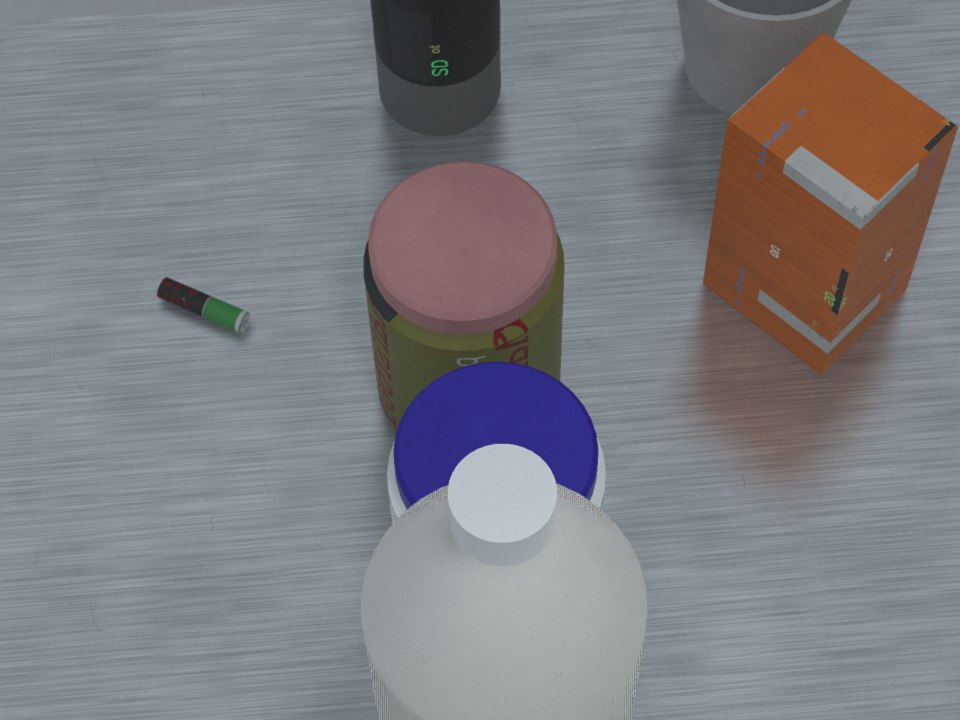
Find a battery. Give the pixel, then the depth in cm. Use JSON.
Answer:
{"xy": [203, 305], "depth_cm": 95.0}

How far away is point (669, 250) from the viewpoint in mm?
972

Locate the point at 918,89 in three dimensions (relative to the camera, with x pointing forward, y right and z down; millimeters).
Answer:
(1015, 215, -132)

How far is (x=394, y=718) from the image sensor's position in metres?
0.648

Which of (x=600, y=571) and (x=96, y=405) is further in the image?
(x=96, y=405)

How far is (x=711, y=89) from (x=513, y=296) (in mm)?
232

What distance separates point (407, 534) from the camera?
622 millimetres

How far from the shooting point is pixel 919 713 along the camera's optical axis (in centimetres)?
86.0

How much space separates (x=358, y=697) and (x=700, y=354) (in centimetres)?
22.2

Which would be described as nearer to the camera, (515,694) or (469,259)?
(515,694)

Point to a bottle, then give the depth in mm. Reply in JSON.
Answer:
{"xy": [504, 601], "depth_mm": 586}

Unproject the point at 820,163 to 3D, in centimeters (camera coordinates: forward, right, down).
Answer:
(83.7, 13.7, -7.9)

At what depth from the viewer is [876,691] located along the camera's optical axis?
865 millimetres

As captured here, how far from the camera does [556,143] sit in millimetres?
1003

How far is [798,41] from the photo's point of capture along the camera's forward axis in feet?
3.093

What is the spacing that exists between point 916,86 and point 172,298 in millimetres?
376

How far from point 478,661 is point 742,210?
1.135ft

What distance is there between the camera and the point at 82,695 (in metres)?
0.869

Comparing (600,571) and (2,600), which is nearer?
(600,571)
